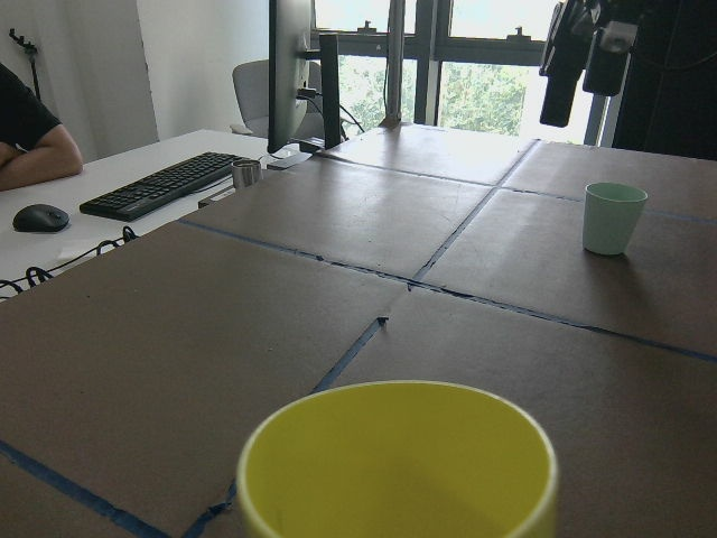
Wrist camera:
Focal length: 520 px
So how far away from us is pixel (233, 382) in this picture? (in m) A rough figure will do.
0.48 m

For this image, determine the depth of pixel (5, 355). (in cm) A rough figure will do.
51 cm

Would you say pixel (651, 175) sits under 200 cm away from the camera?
Yes

